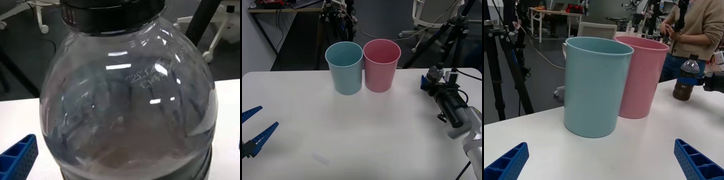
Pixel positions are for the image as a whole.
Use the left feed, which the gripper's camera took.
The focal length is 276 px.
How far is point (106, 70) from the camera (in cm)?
7.9
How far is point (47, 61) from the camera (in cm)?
179.9
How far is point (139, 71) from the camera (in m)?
0.080
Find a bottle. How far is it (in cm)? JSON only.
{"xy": [129, 116], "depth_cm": 7.9}
